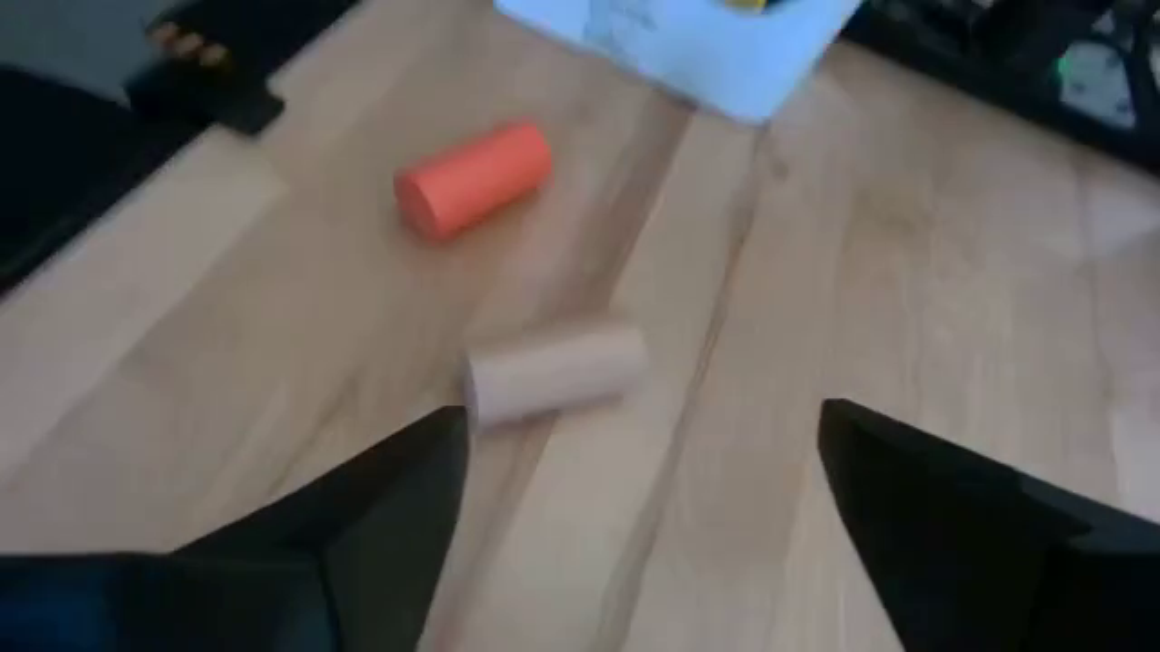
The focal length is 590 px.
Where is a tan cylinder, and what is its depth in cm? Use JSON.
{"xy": [573, 363], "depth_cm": 19.5}
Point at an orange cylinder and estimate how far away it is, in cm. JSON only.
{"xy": [481, 174], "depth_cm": 22.9}
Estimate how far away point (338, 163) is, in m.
0.248
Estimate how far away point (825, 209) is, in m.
0.304
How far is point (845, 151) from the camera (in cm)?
33.3
